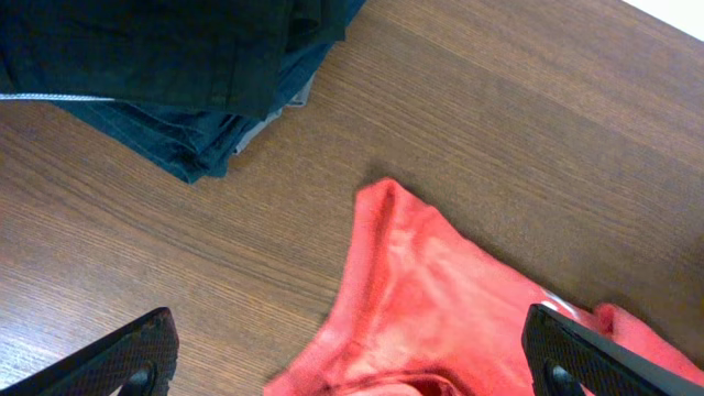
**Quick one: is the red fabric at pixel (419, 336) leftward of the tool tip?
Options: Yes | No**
No

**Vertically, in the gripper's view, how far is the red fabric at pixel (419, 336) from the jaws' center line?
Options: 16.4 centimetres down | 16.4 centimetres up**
16.4 centimetres down

